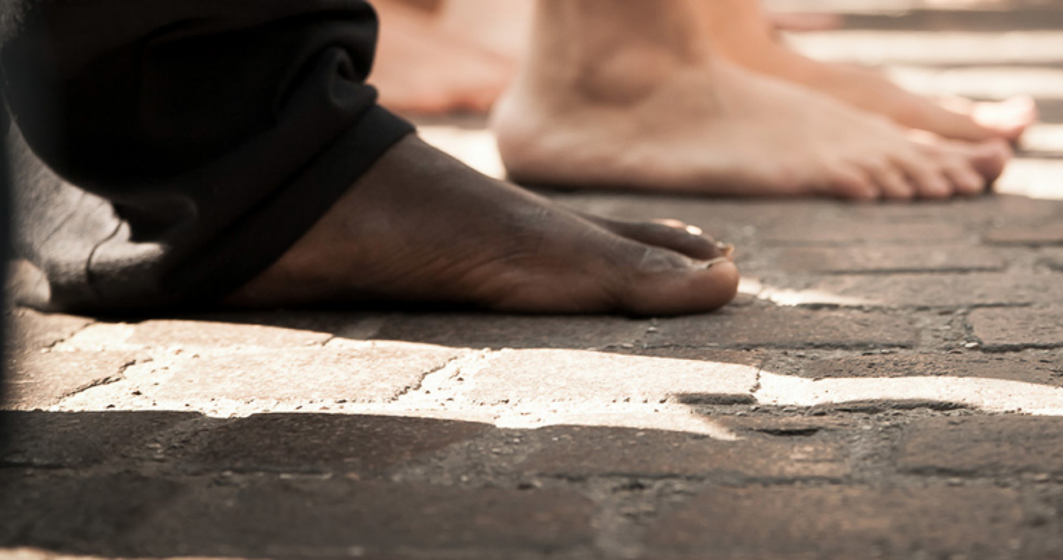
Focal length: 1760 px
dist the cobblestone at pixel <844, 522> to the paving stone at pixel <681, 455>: 7.7 centimetres
